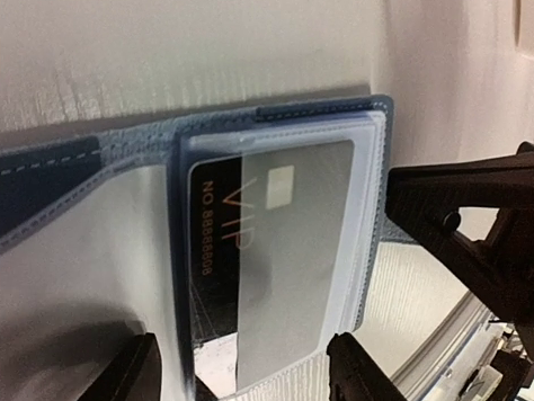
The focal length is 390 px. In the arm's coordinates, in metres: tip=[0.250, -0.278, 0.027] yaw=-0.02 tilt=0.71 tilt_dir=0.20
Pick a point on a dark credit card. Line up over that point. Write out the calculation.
Dark credit card: pixel (270, 249)
Going straight down, the gripper lands at: (205, 323)
Error right in the image ≈ 0.024 m
Error up in the image ≈ 0.018 m
Image right, in the arm's axes = (cos(yaw), sin(yaw)) = (cos(-0.02), sin(-0.02)) = (1.000, -0.020)
Image up, in the arm's axes = (-sin(yaw), cos(yaw)) = (0.020, 1.000)
Move = error right × image right + error up × image up = 0.024 × (1.000, -0.020) + 0.018 × (0.020, 1.000) = (0.024, 0.018) m
New position = tip + move = (0.250, -0.278) + (0.024, 0.018) = (0.274, -0.260) m
Length of the move = √(0.024² + 0.018²) = 0.030 m
Lined up before moving (within 0.02 m)? 0.030 ≥ 0.02, so no
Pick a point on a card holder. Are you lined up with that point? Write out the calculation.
Card holder: pixel (29, 220)
Going straight down, the gripper lands at: (205, 323)
Error right in the image ≈ -0.039 m
Error up in the image ≈ 0.043 m
Image right, in the arm's axes = (cos(yaw), sin(yaw)) = (cos(-0.02), sin(-0.02)) = (1.000, -0.020)
Image up, in the arm's axes = (-sin(yaw), cos(yaw)) = (0.020, 1.000)
Move = error right × image right + error up × image up = -0.039 × (1.000, -0.020) + 0.043 × (0.020, 1.000) = (-0.038, 0.044) m
New position = tip + move = (0.250, -0.278) + (-0.038, 0.044) = (0.212, -0.234) m
Length of the move = √((-0.038)² + 0.044²) = 0.058 m
Lined up (within 0.02 m)? 0.058 ≥ 0.02, so no
